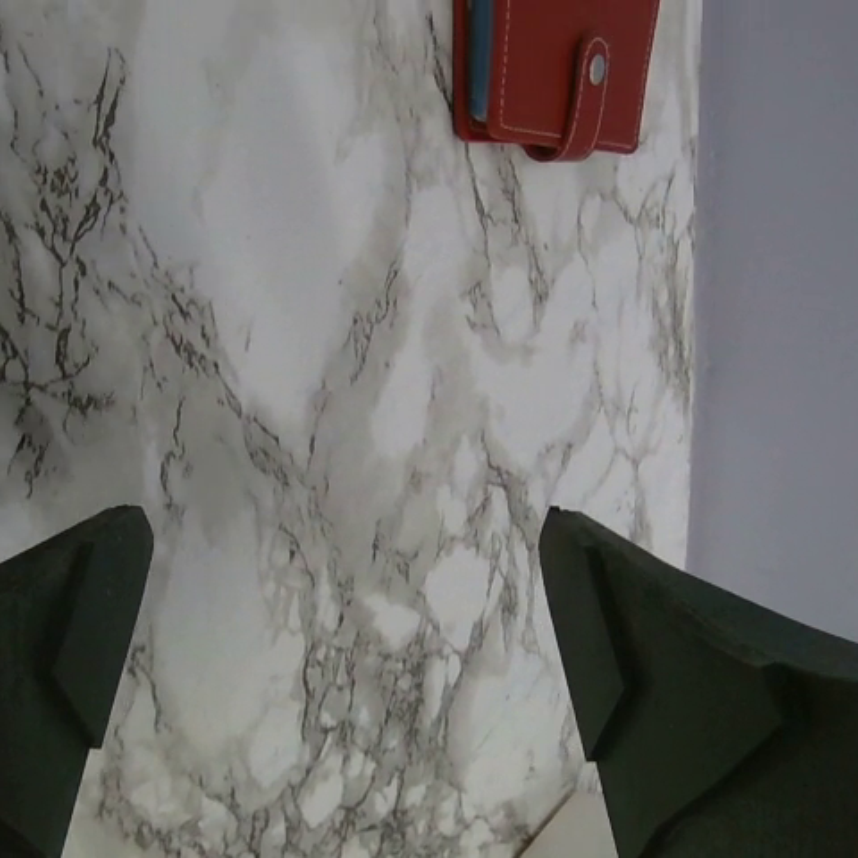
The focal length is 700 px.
the small red folding card holder at pixel 569,58 left/right from fingers: Right: 7.4 cm.
